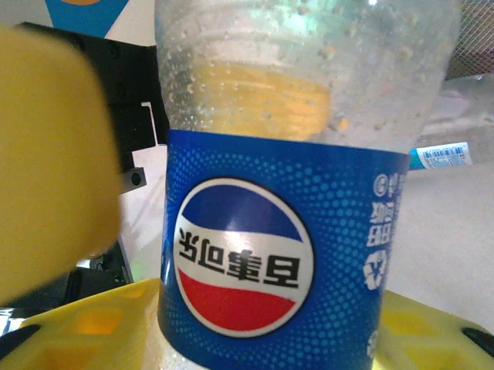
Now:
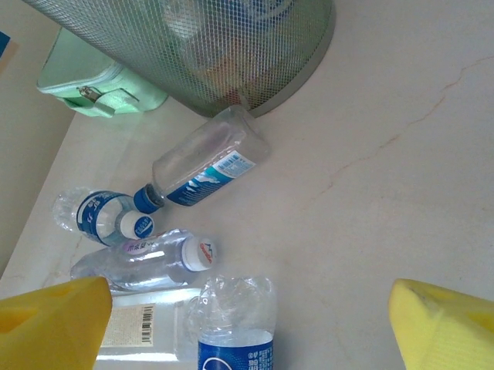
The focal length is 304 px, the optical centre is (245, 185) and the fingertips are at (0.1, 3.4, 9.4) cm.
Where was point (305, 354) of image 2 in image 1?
out of view
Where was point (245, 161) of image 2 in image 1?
[465, 158]
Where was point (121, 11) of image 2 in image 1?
out of view
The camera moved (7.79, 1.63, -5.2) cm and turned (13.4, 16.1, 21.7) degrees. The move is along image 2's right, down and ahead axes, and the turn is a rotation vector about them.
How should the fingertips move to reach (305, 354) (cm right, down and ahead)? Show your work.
Match in image 1: out of view, so can't triangulate
Depth by eye ≈ 23.3 cm
Right of the camera ≈ 4.6 cm
Down from the camera ≈ 13.2 cm
From the fingertips = (right, down, depth) - fingertips = (4.6, 13.2, 23.3) - (0.1, 3.4, 9.4) = (4.5, 9.8, 13.9) cm
Between the fingers? no
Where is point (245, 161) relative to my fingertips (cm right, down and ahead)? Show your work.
Match in image 1: (465, 158)
Lens distortion: small
Without the rotation = (465, 158) rotated by (-13.4, -16.1, -21.7) degrees = (345, 174)
Parallax in x = 345 - 245 = 100 px
Pixels from centre = 345 - 245 = 100 px
Depth = (focal length × move right - pixels from centre × move ahead) / parallax = (304 × 7.79 - 100 × (-5.2)) / 100 = (2368.16 - (-520)) / 100 = 2888.16 / 100 = 28.9 cm
Right of the camera = (x - centre x) × depth / focal length = (245 - 245) × 28.9 / 304 = 0.0 cm
Down from the camera = (y - centre y) × depth / focal length = (161 - 185) × 28.9 / 304 = -2.3 cm
From the fingertips = (right, down, depth) - fingertips = (0.0, -2.3, 28.9) - (0.1, 3.4, 9.4) = (-0.1, -5.7, 19.5) cm
Between the fingers? no
